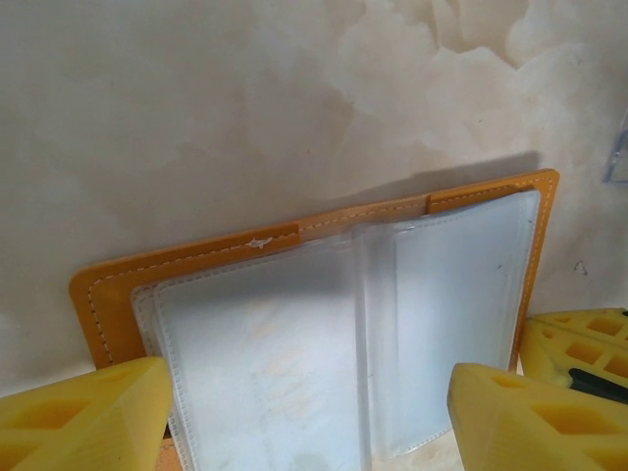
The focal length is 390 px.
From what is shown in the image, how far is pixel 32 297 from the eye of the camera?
0.089m

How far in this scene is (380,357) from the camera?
127 mm

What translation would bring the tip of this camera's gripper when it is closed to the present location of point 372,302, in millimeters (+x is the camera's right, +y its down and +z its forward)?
(19, -14, 26)

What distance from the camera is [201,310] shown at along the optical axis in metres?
0.100

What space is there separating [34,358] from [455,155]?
13.4 cm

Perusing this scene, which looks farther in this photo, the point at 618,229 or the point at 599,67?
the point at 618,229

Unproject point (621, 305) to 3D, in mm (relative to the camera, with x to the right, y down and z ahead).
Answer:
(169, 36, 205)

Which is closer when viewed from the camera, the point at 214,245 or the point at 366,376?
the point at 214,245

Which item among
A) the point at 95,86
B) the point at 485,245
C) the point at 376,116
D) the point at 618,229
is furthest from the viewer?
the point at 618,229

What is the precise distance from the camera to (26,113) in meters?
0.079

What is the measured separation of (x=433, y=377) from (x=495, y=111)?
9.6cm

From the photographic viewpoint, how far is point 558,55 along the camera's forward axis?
0.438ft

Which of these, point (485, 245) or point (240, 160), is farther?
point (485, 245)

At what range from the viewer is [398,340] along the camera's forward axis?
0.129 metres

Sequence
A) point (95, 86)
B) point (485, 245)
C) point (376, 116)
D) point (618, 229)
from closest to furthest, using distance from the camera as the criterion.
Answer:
point (95, 86), point (376, 116), point (485, 245), point (618, 229)

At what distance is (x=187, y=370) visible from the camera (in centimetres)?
10.3

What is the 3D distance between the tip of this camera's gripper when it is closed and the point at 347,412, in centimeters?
4.5

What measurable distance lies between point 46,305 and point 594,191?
8.02 inches

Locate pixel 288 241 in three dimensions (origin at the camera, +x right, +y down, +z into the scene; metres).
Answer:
(-0.005, 0.001, 0.108)

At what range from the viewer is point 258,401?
0.373 feet

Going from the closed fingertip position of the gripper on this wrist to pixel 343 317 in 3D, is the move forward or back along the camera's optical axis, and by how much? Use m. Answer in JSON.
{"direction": "forward", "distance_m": 0.023}

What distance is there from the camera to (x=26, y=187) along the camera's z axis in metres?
0.083

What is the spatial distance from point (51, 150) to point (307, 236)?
0.065 m

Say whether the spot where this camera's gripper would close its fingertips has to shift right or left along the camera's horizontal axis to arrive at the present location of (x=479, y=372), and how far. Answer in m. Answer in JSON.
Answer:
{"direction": "right", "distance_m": 0.036}

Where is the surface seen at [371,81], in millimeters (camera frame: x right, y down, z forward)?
(18, -44, 108)
